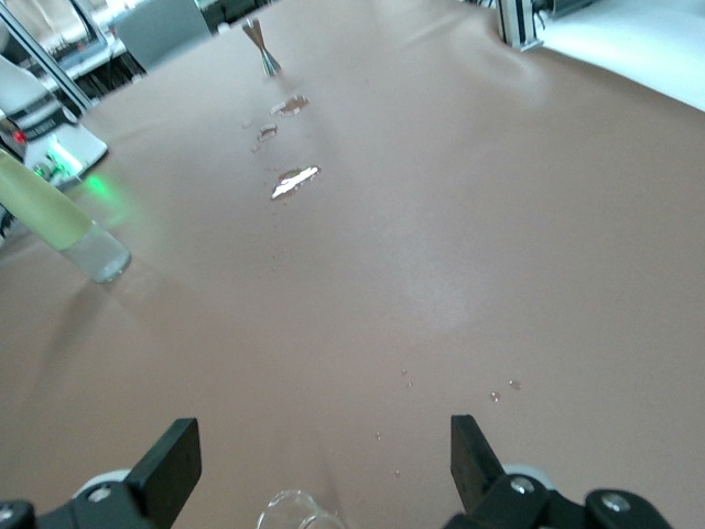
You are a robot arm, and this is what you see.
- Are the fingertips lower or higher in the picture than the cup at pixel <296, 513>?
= higher
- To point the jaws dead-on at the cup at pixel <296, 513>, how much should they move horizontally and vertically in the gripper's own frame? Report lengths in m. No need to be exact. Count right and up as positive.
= -0.03, -0.16
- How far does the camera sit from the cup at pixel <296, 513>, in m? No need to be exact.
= 0.34
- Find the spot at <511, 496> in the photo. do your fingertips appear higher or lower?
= higher
